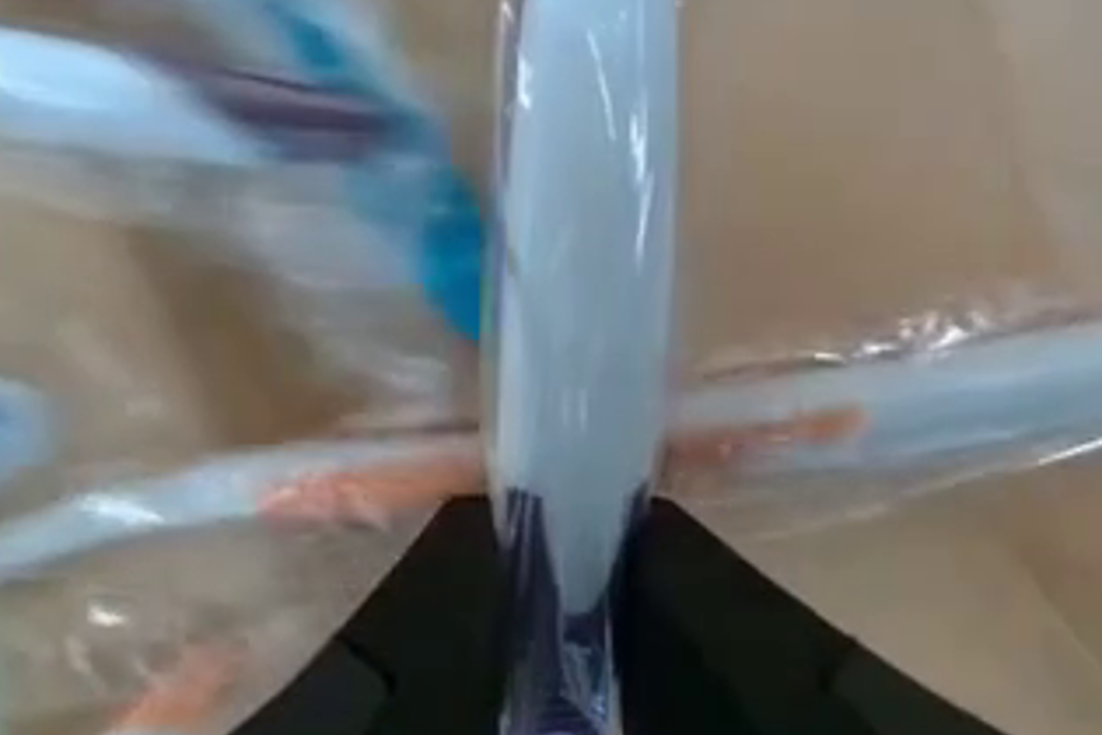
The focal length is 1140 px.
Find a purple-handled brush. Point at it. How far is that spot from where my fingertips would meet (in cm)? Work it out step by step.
Where the fingertips would meet: pixel (563, 545), depth ≈ 10.9 cm
Purple-handled brush: pixel (585, 134), depth ≈ 10.1 cm
Forward = object depth - fingertip depth = 10.1 - 10.9 = -0.8 cm
Right of the fingertips ≈ 0.1 cm
Down from the fingertips ≈ -3.8 cm
Distance = sqrt(forward^2 + right^2 + down^2) = sqrt((-0.8)^2 + 0.1^2 + (-3.8)^2) = 3.9 cm
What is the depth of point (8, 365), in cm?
12.1
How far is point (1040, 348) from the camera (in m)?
0.107
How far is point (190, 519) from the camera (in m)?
0.122
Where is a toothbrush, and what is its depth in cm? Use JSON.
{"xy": [68, 96], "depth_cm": 10.9}
